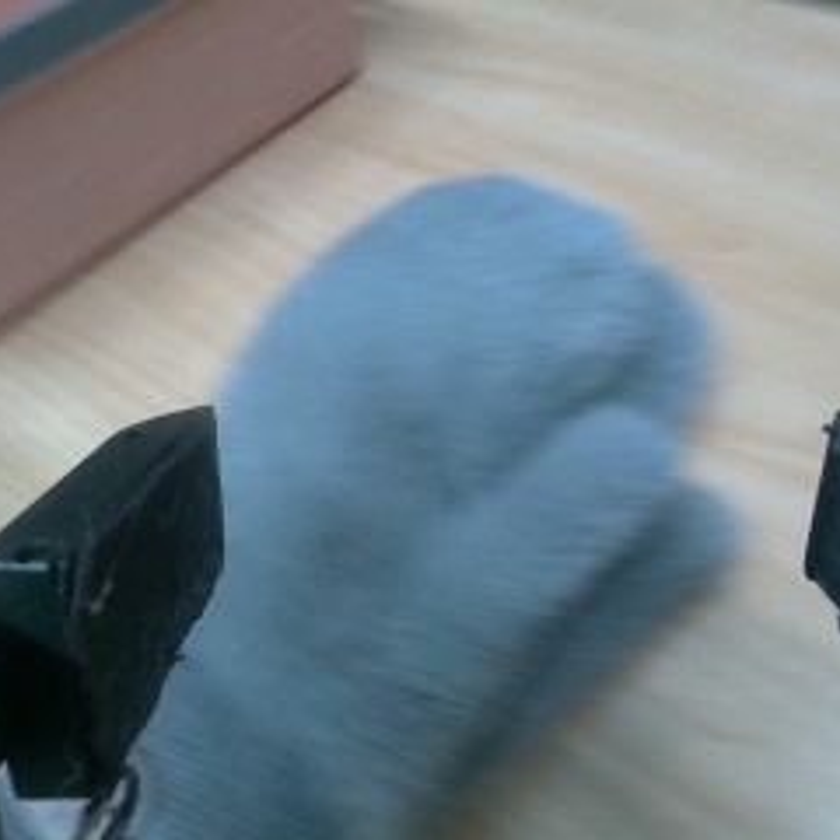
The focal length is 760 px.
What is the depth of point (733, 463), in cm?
21.8
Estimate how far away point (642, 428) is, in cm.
19.0
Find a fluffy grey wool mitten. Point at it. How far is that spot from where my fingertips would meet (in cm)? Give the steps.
Where the fingertips would meet: pixel (500, 463), depth ≈ 11.2 cm
Fluffy grey wool mitten: pixel (474, 533), depth ≈ 17.8 cm
Ahead = object depth - fingertip depth = 17.8 - 11.2 = 6.6 cm
Right of the fingertips ≈ -0.1 cm
Down from the fingertips ≈ 2.0 cm
Straight-line distance = √(ahead² + right² + down²) = √(6.6² + (-0.1)² + 2.0²) = 6.9 cm
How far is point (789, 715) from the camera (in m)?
0.18
